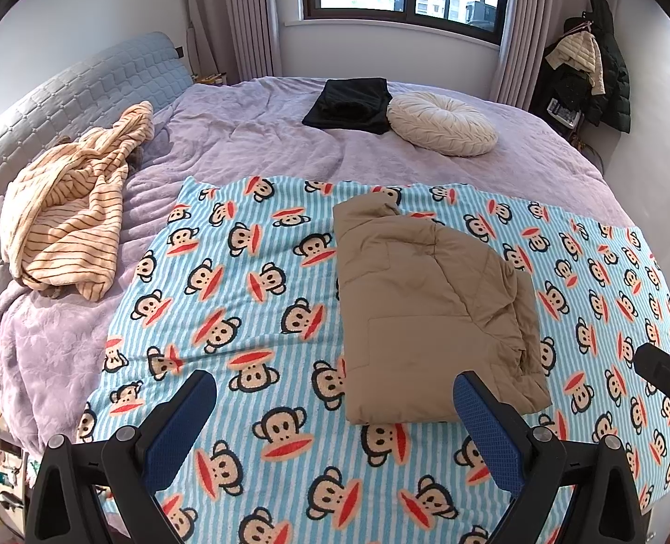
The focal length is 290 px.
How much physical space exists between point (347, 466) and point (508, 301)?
1.028 feet

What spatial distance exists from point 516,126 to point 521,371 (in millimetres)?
1184

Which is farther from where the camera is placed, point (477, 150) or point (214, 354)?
point (477, 150)

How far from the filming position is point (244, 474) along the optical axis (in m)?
0.294

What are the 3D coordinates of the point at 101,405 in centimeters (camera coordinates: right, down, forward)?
(-39.3, 21.5, 32.1)

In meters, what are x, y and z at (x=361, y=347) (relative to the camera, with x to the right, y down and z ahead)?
(0.032, 0.090, 0.336)

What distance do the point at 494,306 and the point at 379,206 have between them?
230 millimetres

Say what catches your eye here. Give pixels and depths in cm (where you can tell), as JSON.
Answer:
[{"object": "bed", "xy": [541, 159], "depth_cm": 80.0}, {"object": "tan padded jacket", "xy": [425, 308], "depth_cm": 34.0}, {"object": "quilted grey headboard", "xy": [29, 126]}, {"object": "folded black garment", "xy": [350, 105], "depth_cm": 85.3}, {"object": "crumpled cream striped garment", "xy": [71, 215]}, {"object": "round cream cushion", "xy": [443, 124], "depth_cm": 69.9}]

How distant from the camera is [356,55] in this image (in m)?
1.480

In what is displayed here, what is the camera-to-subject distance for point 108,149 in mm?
556

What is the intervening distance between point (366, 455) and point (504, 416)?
0.314 metres

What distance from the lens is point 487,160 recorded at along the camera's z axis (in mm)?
753

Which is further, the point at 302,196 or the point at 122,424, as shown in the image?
the point at 302,196

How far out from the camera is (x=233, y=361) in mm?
406

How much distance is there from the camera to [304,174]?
68.9 cm

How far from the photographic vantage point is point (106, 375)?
1.185 ft

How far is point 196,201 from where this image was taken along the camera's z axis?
0.623 metres

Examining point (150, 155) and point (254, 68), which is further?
point (254, 68)
